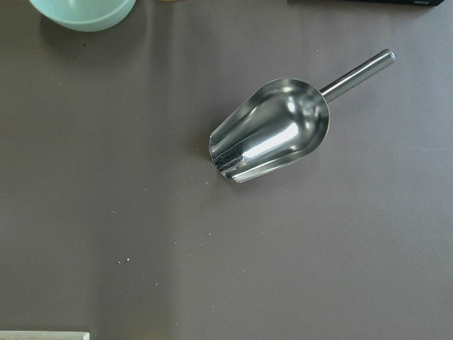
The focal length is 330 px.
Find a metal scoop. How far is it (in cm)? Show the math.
Pixel: (272, 137)
Opposite edges: (212, 160), (393, 60)
Size in pixels = sqrt((393 - 212)**2 + (160 - 60)**2) = 207 px
Actual size ~ 24.2 cm
Distance = focal length * actual size / size in pixels = 330 * 24.2 / 207 = 38.6 cm
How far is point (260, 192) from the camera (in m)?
0.410
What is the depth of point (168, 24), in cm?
42.6
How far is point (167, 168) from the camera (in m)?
0.408
